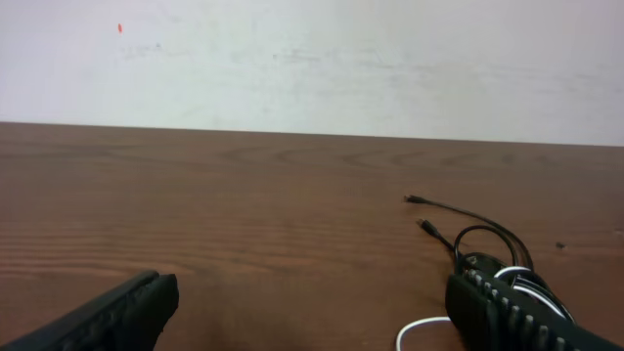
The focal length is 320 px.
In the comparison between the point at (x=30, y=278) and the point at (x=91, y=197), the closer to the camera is the point at (x=30, y=278).
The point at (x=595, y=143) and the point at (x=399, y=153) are 53.2 cm apart.
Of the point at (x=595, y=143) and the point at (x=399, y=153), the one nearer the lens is the point at (x=399, y=153).
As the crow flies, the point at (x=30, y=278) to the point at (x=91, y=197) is 12.6 cm.
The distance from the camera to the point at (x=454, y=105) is 64.4 cm.
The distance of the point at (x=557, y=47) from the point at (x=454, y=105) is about 22.1 cm.
